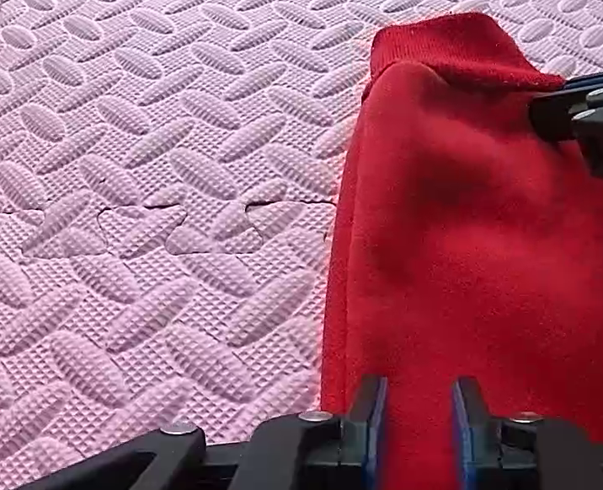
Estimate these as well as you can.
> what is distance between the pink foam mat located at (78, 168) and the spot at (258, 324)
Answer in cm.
10 centimeters
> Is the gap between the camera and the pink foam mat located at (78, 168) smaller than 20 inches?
Yes
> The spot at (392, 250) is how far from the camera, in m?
0.19 meters
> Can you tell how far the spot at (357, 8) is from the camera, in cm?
31 centimeters
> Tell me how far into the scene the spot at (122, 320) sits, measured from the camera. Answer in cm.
19 centimeters
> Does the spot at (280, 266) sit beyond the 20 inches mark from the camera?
No
